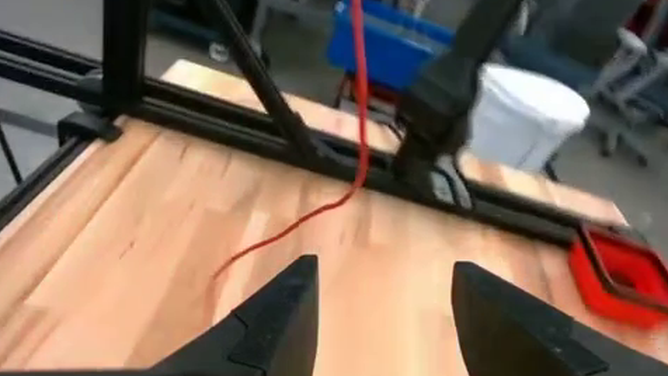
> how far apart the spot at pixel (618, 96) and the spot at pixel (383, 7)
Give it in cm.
The vector from the spot at pixel (618, 96) to the spot at pixel (383, 7) has a length of 196.6 centimeters.
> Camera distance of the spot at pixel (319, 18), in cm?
The distance between the lens and the spot at pixel (319, 18) is 242.0 centimeters.
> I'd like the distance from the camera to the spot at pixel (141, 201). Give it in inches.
Along the camera's viewing axis, the spot at pixel (141, 201) is 17.5 inches out.
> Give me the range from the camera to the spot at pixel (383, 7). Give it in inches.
The z-distance from the camera to the spot at pixel (383, 7) is 80.9 inches.
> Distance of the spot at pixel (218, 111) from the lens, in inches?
The range from the camera to the spot at pixel (218, 111) is 23.0 inches.
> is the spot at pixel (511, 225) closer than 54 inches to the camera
Yep
